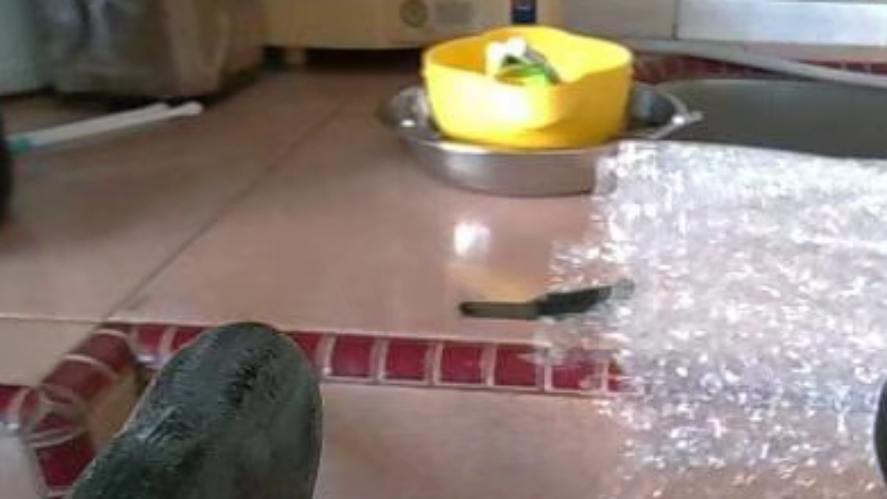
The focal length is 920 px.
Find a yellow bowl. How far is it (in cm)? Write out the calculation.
Position in the image: (477, 110)
Opposite edges: (427, 87), (629, 87)
Size in the image = 629 − 427 = 202 px
Actual size ≈ 10.1 cm
Distance from the camera = focal length × actual size ÷ size in the image = 920 × 10.1 ÷ 202 = 46.0 cm
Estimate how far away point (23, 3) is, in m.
0.565
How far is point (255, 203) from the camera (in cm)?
44.5
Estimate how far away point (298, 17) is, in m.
0.642
